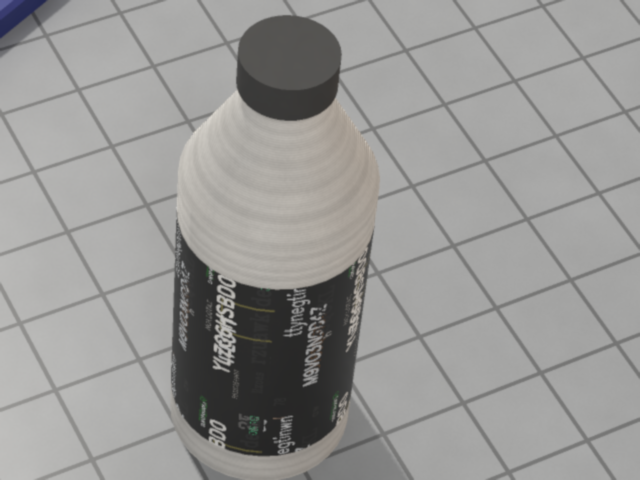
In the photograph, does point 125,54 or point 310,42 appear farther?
point 125,54

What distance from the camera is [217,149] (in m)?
0.68

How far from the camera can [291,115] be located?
655 mm

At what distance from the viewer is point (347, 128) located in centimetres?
68.1

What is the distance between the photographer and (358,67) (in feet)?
2.95

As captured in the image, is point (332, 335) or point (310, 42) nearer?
point (310, 42)

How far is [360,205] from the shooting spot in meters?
0.69

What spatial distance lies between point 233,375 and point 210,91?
7.36 inches

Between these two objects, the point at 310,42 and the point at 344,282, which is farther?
the point at 344,282

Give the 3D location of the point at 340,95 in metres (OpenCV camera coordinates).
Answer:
(0.008, -0.056, 0.889)

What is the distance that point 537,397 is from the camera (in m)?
0.80

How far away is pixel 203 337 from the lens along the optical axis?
2.375ft

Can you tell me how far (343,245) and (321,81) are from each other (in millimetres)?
60

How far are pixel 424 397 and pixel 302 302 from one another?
0.12m

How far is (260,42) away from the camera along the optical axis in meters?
0.66

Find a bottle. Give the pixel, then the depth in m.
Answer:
(271, 260), 0.681 m

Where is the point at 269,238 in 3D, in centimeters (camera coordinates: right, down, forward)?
(-1.5, 0.0, 67.7)

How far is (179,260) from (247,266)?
0.122 ft
